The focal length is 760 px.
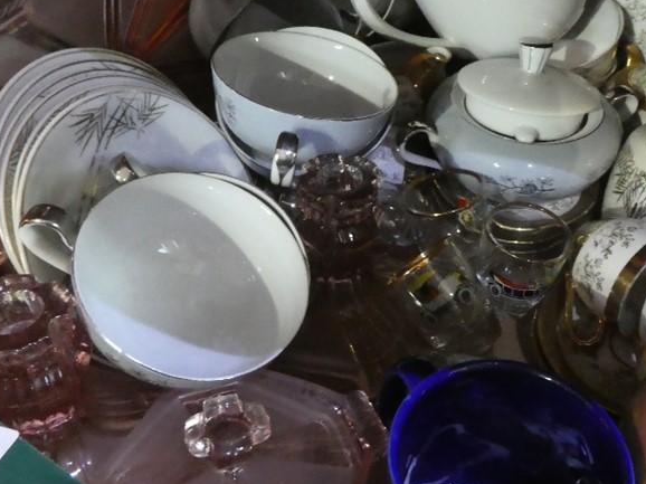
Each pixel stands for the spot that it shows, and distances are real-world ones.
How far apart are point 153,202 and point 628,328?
388mm

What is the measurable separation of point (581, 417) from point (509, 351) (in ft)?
0.57

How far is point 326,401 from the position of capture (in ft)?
1.69

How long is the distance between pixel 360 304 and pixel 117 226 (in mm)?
199

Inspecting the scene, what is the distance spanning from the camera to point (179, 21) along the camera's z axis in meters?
0.80

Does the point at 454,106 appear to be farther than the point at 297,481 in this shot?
Yes

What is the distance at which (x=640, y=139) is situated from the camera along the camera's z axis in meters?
0.65

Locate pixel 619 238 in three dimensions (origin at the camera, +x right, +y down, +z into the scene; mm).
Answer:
(234, -3, 588)

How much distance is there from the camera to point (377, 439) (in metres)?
0.48

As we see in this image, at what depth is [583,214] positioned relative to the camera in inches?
27.5

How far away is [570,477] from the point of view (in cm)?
50

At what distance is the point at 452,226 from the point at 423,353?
12cm

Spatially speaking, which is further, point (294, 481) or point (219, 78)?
point (219, 78)

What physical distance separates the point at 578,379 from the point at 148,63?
507 mm

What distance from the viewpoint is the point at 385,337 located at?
2.02ft

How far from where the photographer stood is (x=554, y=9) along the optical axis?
69 centimetres

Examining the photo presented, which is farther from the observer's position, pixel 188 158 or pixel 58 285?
pixel 188 158

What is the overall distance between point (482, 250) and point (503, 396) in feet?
0.53

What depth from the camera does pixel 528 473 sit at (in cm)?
52

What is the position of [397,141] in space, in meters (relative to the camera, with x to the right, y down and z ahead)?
(0.07, -0.09, 0.69)

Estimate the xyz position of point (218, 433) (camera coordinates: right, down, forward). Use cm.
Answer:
(-6, 11, 46)
